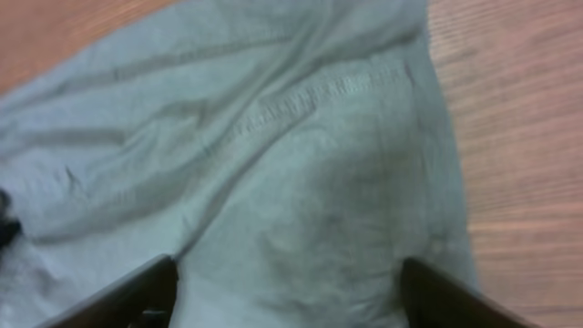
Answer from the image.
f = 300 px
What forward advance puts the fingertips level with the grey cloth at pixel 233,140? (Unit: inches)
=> Approximately 6.7 inches.
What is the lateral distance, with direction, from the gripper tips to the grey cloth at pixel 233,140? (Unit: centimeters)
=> Left: 4.9 centimeters.
